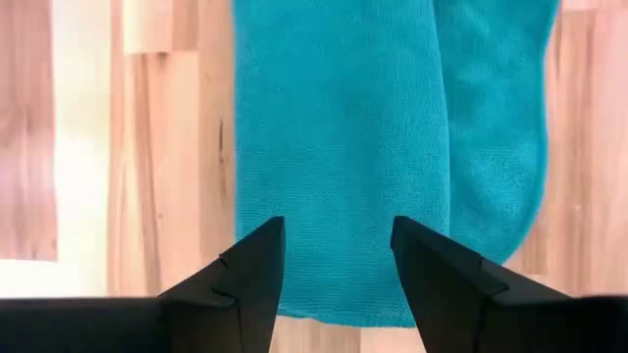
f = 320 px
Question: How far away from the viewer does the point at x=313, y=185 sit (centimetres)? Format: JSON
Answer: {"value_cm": 15.0}

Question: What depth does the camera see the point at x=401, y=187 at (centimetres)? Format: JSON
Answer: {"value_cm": 14.5}

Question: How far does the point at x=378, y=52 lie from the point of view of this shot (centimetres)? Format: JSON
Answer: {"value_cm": 14.5}

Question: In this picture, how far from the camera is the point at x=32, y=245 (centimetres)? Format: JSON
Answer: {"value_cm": 18.8}

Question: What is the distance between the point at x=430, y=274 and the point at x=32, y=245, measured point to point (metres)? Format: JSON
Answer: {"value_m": 0.225}

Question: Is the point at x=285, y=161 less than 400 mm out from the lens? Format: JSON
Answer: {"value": true}

